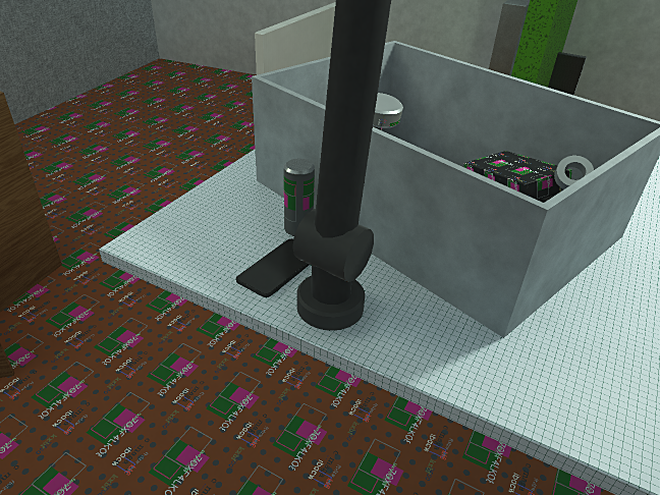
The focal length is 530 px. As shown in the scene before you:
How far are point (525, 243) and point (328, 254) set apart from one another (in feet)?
0.832

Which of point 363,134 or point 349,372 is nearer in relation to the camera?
point 363,134

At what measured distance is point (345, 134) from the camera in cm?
62.7

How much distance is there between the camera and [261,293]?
0.821 metres

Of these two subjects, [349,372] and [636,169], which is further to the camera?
[636,169]

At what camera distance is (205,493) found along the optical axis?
1.449 metres

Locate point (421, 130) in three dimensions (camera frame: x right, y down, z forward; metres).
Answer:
(0.212, -0.271, 1.244)

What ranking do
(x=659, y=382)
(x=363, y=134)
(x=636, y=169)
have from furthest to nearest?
1. (x=636, y=169)
2. (x=659, y=382)
3. (x=363, y=134)

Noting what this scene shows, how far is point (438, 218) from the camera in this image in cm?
78.0

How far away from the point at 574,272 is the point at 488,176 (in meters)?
0.221

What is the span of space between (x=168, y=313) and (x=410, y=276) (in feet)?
4.539

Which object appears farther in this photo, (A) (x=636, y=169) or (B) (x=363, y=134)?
(A) (x=636, y=169)

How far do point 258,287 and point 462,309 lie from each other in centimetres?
31.8

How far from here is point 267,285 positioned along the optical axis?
0.835 meters

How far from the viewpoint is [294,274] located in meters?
0.863

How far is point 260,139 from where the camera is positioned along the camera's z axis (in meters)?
1.048

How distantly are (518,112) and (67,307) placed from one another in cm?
175.9

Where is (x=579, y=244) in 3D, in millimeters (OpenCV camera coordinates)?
(380, -4, 819)

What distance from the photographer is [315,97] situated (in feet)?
3.642

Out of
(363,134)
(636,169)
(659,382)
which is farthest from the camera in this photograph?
(636,169)

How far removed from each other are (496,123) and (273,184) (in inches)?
18.56

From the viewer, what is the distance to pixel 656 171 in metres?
1.225

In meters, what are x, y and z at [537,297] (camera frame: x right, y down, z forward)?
(0.309, 0.075, 0.797)
